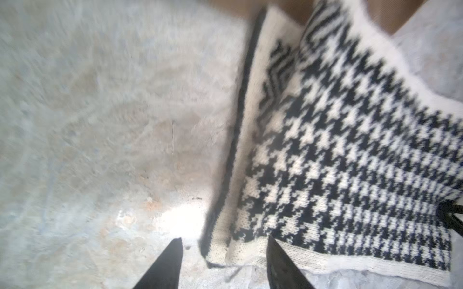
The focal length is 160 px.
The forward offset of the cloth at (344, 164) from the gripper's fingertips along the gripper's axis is 78 mm.
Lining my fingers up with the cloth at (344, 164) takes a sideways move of 120 mm to the right.
